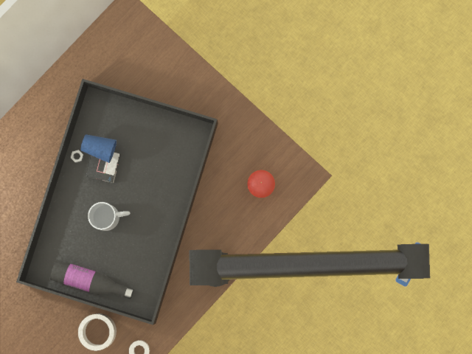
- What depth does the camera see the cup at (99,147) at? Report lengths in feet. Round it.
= 9
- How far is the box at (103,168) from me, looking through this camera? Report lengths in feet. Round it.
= 9
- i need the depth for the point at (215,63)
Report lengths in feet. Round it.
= 12
